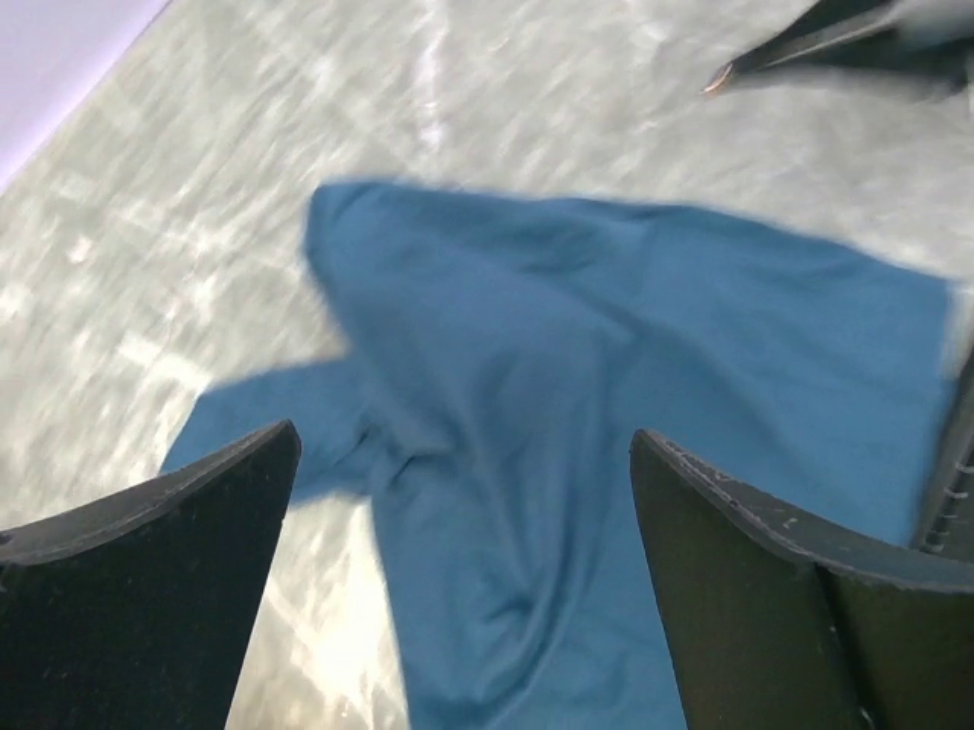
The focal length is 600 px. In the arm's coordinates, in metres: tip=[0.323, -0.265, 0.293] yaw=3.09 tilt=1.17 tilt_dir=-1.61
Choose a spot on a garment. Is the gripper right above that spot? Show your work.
Garment: pixel (522, 333)
Spot straight below the gripper: (486, 499)
Error right in the picture: about 0.021 m
Error up in the picture: about 0.095 m
Picture right, in the arm's axes = (cos(yaw), sin(yaw)) = (cos(3.09), sin(3.09)) = (-0.999, 0.052)
Picture up, in the arm's axes = (-sin(yaw), cos(yaw)) = (-0.052, -0.999)
Move = error right * picture right + error up * picture up = 0.021 * (-0.999, 0.052) + 0.095 * (-0.052, -0.999) = (-0.026, -0.094) m
Goal = tip + move = (0.323, -0.265) + (-0.026, -0.094) = (0.297, -0.359) m
Length of the move = sqrt((-0.026)^2 + (-0.094)^2) = 0.098 m
Lined up (within 0.02 m)? 0.098 >= 0.02, so no
